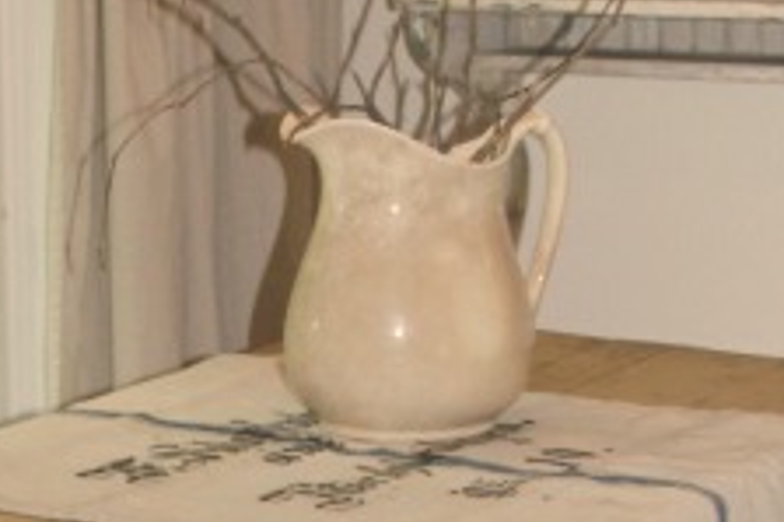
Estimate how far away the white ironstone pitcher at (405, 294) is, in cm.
271.1
